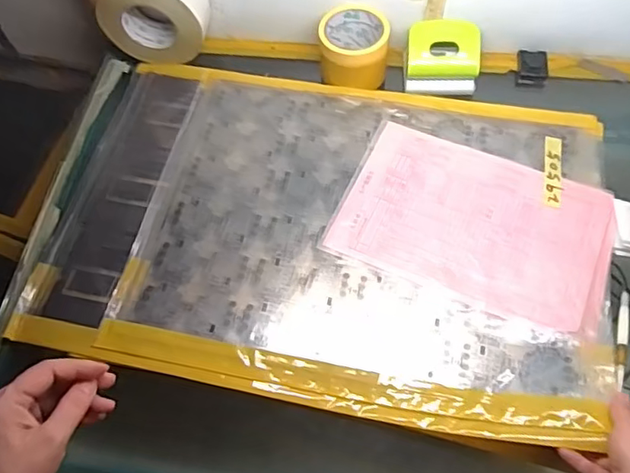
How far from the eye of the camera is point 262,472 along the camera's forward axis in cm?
72.2

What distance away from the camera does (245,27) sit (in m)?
0.824

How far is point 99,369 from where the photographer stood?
43.7 centimetres

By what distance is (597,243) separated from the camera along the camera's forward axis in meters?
0.651

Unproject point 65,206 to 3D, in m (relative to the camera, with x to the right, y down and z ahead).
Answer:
(-0.327, -0.039, 0.721)

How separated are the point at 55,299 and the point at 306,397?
0.322 meters

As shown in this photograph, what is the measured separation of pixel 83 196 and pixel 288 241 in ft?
0.921

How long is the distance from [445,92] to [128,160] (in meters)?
0.453

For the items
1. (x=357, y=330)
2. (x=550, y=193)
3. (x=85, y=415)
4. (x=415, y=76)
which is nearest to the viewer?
(x=85, y=415)

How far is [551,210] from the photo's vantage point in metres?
0.679

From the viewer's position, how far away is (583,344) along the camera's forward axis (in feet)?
1.921

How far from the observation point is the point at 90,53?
42.30 inches

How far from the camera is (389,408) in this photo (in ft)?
1.871

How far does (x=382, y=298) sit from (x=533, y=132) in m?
0.322

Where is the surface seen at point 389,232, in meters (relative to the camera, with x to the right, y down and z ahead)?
(0.092, -0.005, 0.671)

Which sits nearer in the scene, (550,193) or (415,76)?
(550,193)

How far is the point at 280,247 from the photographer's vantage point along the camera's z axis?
2.197 feet

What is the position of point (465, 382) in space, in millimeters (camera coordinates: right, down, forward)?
(157, 153, 575)

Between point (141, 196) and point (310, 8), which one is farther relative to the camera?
point (310, 8)

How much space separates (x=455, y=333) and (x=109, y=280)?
0.415m

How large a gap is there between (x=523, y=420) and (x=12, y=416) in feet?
1.461

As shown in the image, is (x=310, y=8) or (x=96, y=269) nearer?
(x=96, y=269)

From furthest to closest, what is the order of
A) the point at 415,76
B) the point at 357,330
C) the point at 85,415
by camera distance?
the point at 415,76
the point at 357,330
the point at 85,415
